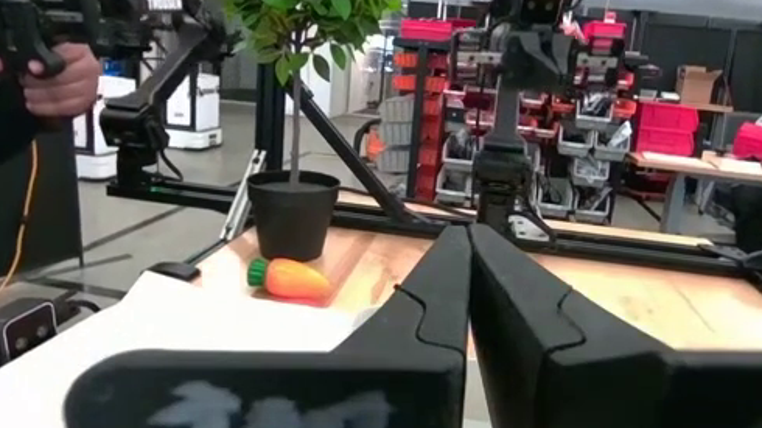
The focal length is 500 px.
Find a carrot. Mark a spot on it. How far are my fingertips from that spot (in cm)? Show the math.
Where the fingertips would meet: pixel (465, 243), depth ≈ 10.9 cm
Carrot: pixel (290, 277), depth ≈ 54.9 cm
Forward = object depth - fingertip depth = 54.9 - 10.9 = 44.0 cm
Right of the fingertips ≈ -14.9 cm
Down from the fingertips ≈ 11.3 cm
Straight-line distance = √(forward² + right² + down²) = √(44.0² + (-14.9)² + 11.3²) = 47.8 cm
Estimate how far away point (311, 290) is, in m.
0.549
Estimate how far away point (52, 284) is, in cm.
224.8
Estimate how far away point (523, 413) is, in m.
0.065
